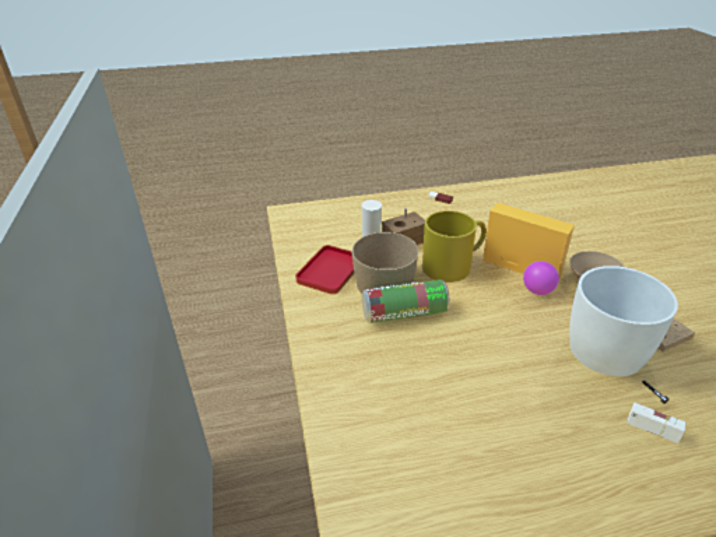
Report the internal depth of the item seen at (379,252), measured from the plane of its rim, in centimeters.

~7 cm

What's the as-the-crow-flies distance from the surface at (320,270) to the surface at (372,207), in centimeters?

~15 cm

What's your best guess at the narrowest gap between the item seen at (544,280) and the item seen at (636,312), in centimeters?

~7 cm

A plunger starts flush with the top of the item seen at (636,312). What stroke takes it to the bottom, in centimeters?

~11 cm

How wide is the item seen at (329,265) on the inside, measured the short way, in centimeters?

~8 cm

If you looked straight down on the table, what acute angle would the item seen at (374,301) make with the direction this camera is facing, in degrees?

~79 degrees

